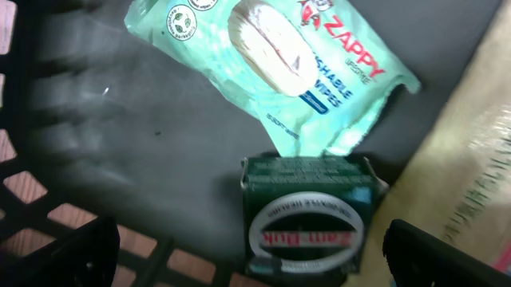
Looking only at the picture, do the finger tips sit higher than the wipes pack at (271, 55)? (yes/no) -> No
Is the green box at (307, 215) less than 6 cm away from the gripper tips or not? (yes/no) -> Yes
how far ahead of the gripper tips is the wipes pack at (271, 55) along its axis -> 0.046 m
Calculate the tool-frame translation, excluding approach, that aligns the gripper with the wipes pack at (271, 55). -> Right 0.007 m; up 0.057 m
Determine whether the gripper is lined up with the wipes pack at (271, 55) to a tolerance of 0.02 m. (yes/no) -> No
